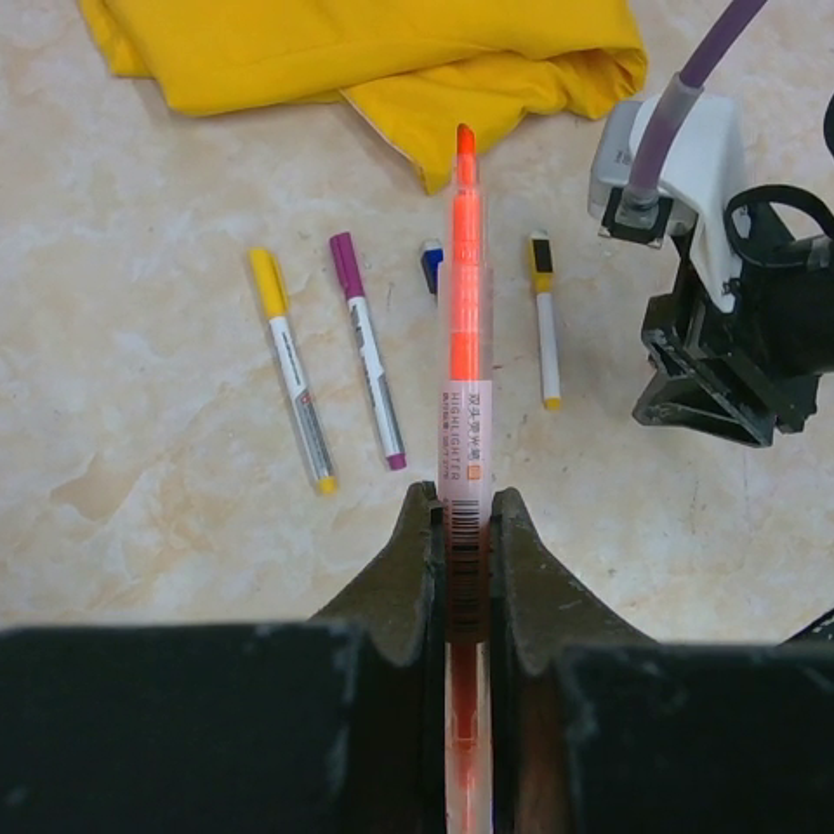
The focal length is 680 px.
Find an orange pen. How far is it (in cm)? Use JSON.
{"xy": [464, 299], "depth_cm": 11.7}
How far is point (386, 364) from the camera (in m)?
0.39
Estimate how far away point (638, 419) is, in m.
0.38
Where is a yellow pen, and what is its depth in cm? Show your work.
Location: (266, 273)
Opposite edges: (260, 249), (327, 493)
Size in the image = sqrt((327 - 260)^2 + (493 - 249)^2) = 253 px
Real size ≈ 14.0 cm
Distance from the camera = focal length * real size / size in the image = 680 * 14.0 / 253 = 37.6 cm
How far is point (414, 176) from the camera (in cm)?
42.0
